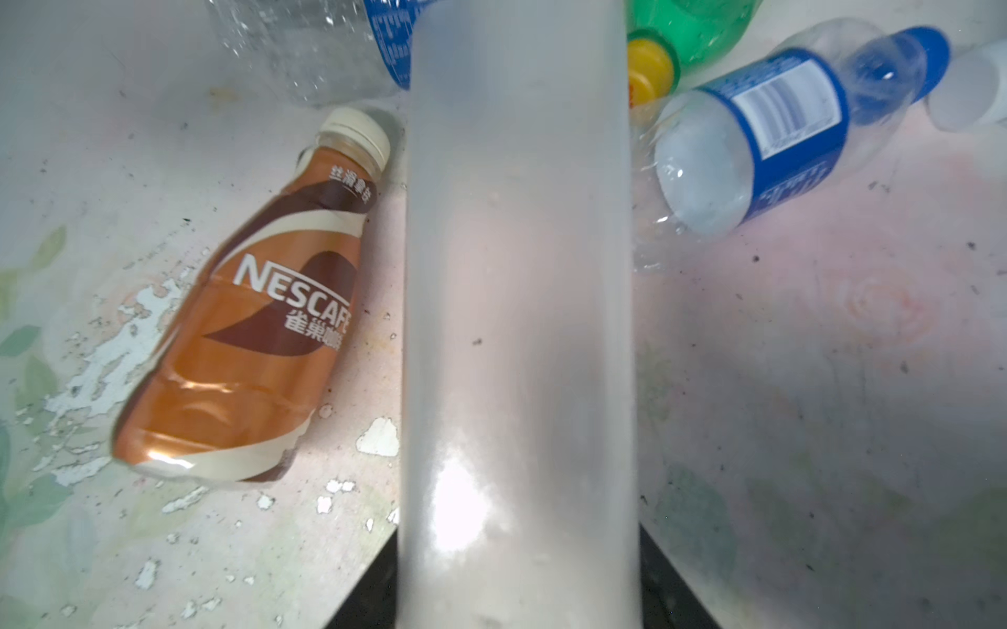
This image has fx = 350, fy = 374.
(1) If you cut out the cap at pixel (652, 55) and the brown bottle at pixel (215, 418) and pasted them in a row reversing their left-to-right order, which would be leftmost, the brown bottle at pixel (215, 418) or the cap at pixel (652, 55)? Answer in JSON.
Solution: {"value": "the cap"}
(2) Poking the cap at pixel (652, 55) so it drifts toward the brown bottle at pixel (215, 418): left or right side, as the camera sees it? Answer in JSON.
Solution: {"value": "right"}
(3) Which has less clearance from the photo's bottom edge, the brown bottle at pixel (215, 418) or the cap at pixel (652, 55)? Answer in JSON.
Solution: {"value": "the brown bottle"}
